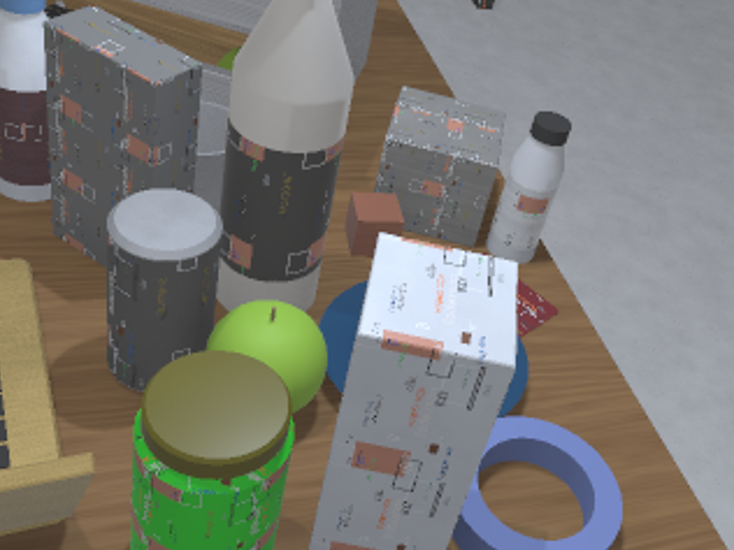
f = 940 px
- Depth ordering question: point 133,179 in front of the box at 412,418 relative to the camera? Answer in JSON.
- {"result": false}
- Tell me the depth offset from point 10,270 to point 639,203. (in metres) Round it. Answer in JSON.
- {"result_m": 1.34}
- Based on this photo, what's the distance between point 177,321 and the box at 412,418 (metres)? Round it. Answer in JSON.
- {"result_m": 0.20}
